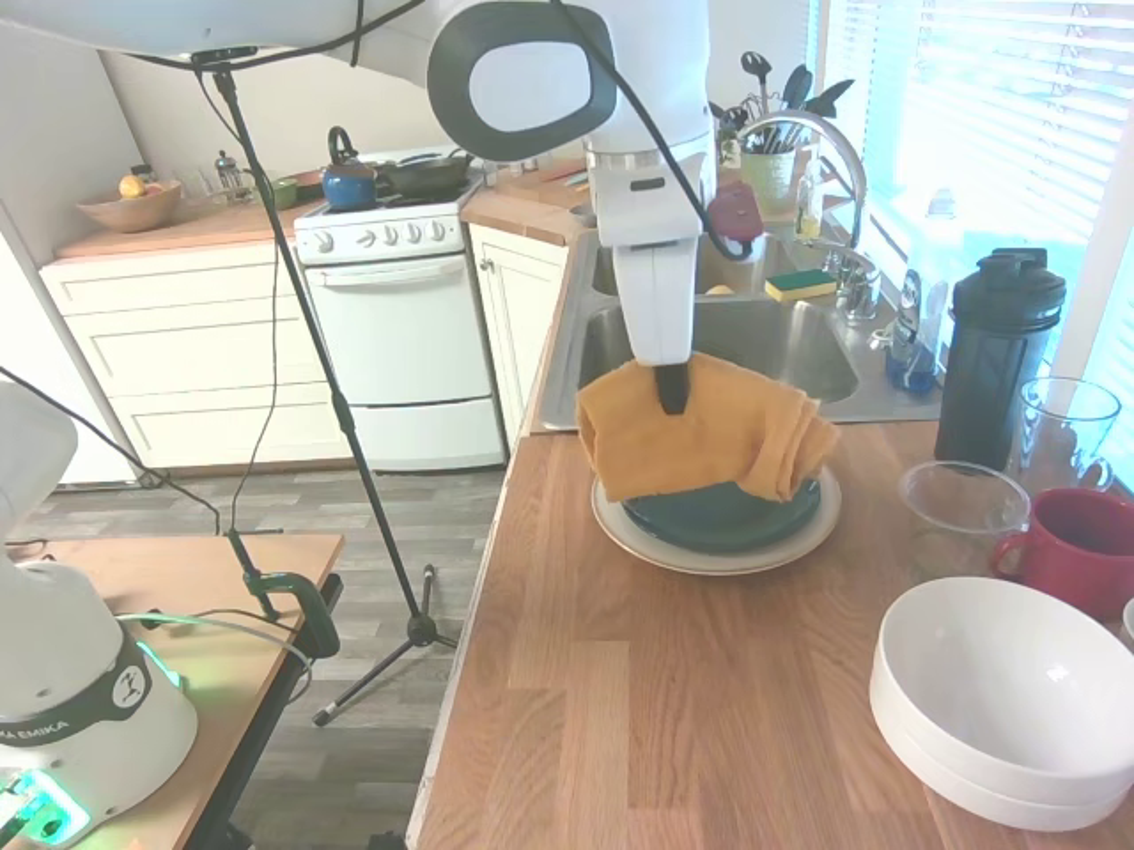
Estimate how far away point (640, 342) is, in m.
0.450
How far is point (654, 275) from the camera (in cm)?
42.9
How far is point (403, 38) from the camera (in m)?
0.484
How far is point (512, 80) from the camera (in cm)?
39.3
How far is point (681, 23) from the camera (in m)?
0.400
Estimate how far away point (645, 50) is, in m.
0.403
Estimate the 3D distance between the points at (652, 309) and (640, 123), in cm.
11.4
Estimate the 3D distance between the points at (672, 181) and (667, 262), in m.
0.053
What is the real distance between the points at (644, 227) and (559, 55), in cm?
10.6
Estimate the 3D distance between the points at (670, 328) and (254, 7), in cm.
32.6
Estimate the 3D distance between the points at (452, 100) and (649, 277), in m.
0.155
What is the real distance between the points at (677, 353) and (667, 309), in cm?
3.3
